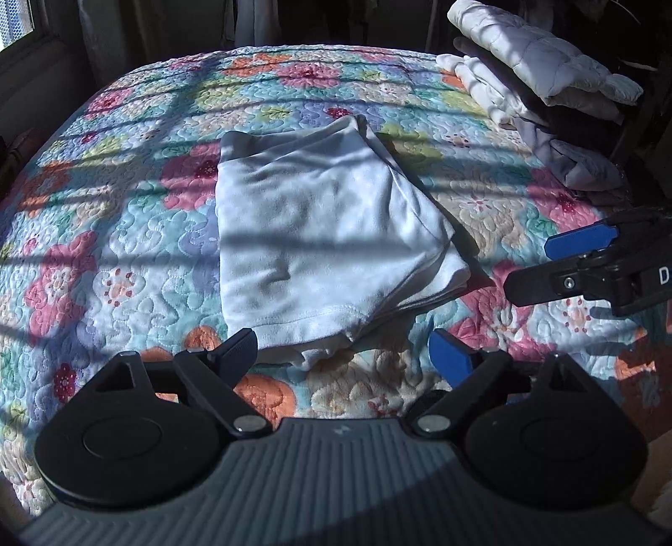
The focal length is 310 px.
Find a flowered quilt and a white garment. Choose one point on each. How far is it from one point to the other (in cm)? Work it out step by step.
Flowered quilt: at (104, 251), depth ≈ 33.6 cm
White garment: at (327, 243), depth ≈ 32.7 cm
Offset in the image plane ≈ 30.5 cm
Depth offset = 33.6 - 32.7 = 0.9 cm
Straight-line distance = √(offset in the image plane² + depth offset²) = √(30.5² + 0.9²) = 30.5 cm
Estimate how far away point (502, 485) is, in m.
0.038
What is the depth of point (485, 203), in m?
0.409
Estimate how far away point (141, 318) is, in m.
0.290
